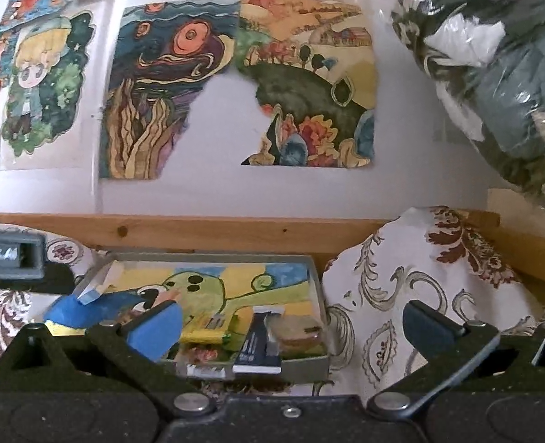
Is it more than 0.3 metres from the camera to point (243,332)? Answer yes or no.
Yes.

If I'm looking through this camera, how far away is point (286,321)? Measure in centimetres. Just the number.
34.4

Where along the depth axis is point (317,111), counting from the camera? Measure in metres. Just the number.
0.592

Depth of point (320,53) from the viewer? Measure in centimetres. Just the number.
57.6

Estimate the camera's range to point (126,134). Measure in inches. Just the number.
23.7

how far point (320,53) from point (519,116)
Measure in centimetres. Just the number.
39.1

